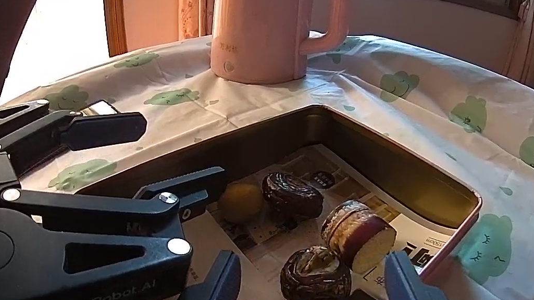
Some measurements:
Would a hand coming straight in from the right edge of the frame pass the sliced roll's horizontal position before reaching the yellow-green fruit @ x=244, y=201's?
yes
If a laser pointer's dot moved from the yellow-green fruit @ x=244, y=201 to the sliced roll on a screen displaying this picture, would it travel left or right?
right
